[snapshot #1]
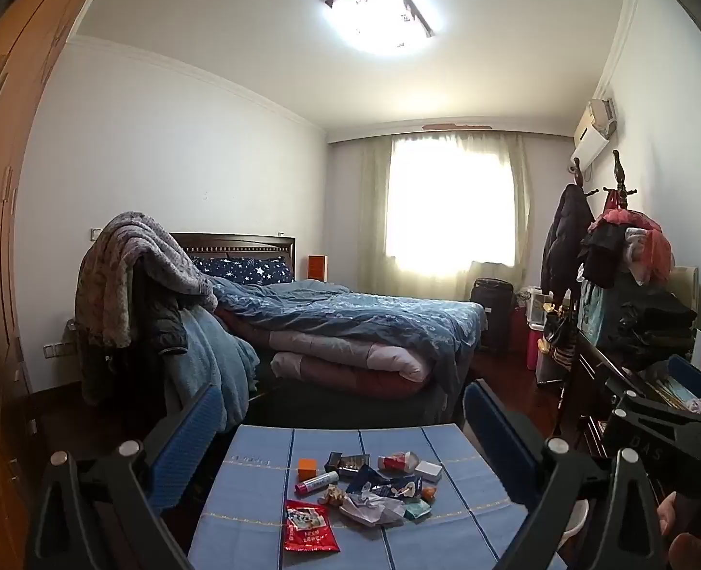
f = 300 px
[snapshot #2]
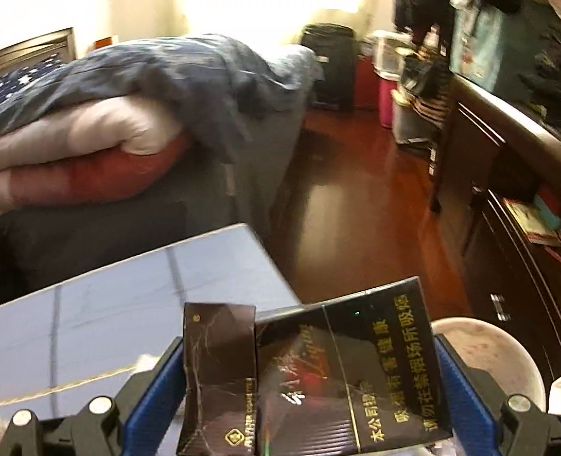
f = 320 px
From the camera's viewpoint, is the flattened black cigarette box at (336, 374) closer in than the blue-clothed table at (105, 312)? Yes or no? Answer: Yes.
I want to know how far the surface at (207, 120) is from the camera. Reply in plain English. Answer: Relative to the camera, the surface at (207, 120) sits at a depth of 42.8 centimetres.
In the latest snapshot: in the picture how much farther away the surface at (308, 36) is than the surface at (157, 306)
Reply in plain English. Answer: Measured from the camera, the surface at (308, 36) sits behind the surface at (157, 306) by 194.6 centimetres.
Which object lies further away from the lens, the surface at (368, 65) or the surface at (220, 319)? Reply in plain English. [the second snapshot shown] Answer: Between the surface at (368, 65) and the surface at (220, 319), the object deeper in the scene is the surface at (368, 65).
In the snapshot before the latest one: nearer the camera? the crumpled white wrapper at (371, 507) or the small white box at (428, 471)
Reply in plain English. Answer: Of the crumpled white wrapper at (371, 507) and the small white box at (428, 471), the lower depth value goes to the crumpled white wrapper.
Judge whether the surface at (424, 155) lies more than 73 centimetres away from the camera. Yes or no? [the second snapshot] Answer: Yes.
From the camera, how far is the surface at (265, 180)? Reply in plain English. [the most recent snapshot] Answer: The camera sees the surface at (265, 180) at a depth of 94.4 centimetres.
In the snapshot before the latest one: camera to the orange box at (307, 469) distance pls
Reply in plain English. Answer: In camera coordinates, the orange box at (307, 469) has a depth of 48.4 centimetres.
